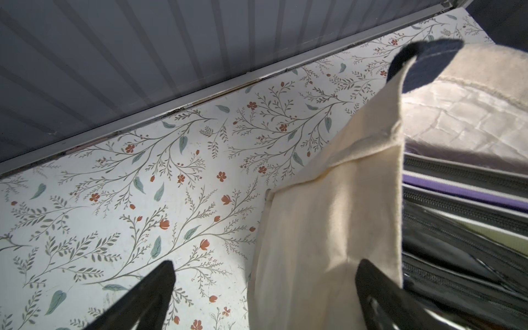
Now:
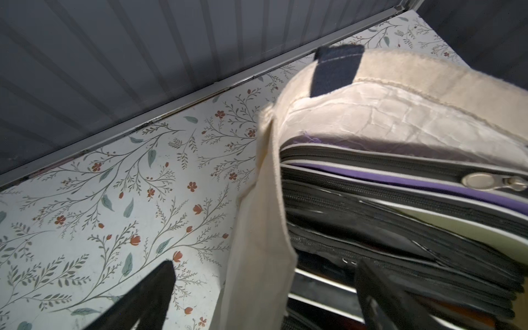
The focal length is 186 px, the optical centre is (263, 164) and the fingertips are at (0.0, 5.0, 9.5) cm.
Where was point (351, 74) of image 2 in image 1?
[437, 72]
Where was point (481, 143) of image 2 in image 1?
out of view
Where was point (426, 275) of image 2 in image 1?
[489, 298]
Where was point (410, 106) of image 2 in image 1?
[489, 112]
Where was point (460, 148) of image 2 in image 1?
out of view
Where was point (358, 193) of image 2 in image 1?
[419, 202]
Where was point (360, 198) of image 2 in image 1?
[423, 208]
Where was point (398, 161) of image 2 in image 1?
[472, 172]
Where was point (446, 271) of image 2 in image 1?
[511, 295]
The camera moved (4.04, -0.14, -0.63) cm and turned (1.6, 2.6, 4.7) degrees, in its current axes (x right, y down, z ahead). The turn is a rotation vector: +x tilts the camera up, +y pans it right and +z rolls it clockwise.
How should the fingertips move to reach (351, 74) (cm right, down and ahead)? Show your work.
Same point in image 1: (437, 72)
Lens distortion: small
Corrected for the turn = (437, 72) rotated by (-1.6, -2.6, -4.7) degrees = (412, 69)
Shift in x = 412 − 351 = 61 px
Pixels from centre = 412 − 263 = 149 px
Depth = (focal length × move right − pixels from centre × move ahead) ÷ shift = (186 × 4.04 − 149 × (-0.63)) ÷ 61 = (751.44 − (-93.87)) ÷ 61 = 845.31 ÷ 61 = 13.9 cm
Right of the camera ≈ 6.6 cm
Down from the camera ≈ -6.3 cm
Offset = (right, down, depth) − fingertips = (6.6, -6.3, 13.9) − (0.0, 5.0, 9.5) = (6.6, -11.3, 4.4) cm
Between the fingers? no
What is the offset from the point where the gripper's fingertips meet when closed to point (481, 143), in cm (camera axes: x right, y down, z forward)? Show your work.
Same point in image 1: out of view, so can't triangulate
Depth ≈ 14.7 cm
Right of the camera = (x − centre x) × depth ÷ focal length = (481 − 263) × 14.7 ÷ 186 = 17.2 cm
Down from the camera = (y − centre y) × depth ÷ focal length = (143 − 164) × 14.7 ÷ 186 = -1.7 cm
Offset = (right, down, depth) − fingertips = (17.2, -1.7, 14.7) − (0.0, 5.0, 9.5) = (17.2, -6.7, 5.2) cm
Between the fingers? no
